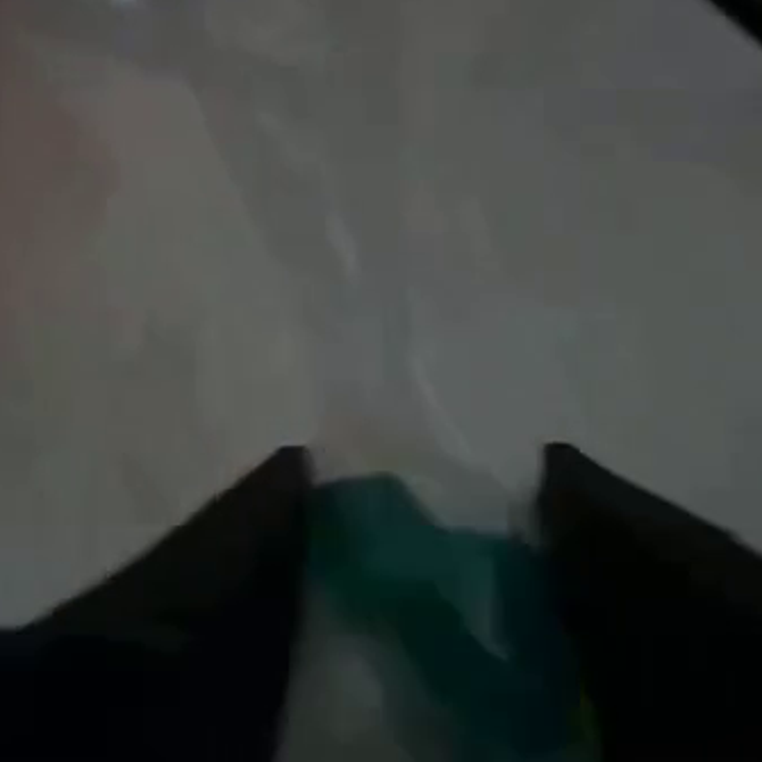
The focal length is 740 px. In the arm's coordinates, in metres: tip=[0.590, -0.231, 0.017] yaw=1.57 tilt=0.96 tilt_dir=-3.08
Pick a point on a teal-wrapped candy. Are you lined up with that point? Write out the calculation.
Teal-wrapped candy: pixel (419, 569)
Going straight down, the gripper lands at: (435, 488)
Offset right in the image ~ -0.003 m
Offset up in the image ~ -0.014 m
Image right, in the arm's axes = (cos(yaw), sin(yaw)) = (cos(1.57), sin(1.57)) = (0.001, 1.000)
Image up, in the arm's axes = (-sin(yaw), cos(yaw)) = (-1.000, 0.001)
Move = offset right * image right + offset up * image up = -0.003 * (0.001, 1.000) + (-0.014) * (-1.000, 0.001) = (0.014, -0.003) m
Target = tip + move = (0.590, -0.231) + (0.014, -0.003) = (0.604, -0.234) m
Length of the move = sqrt(0.014**2 + (-0.003)**2) = 0.014 m
Lined up (within 0.02 m)? 0.014 < 0.02, so yes
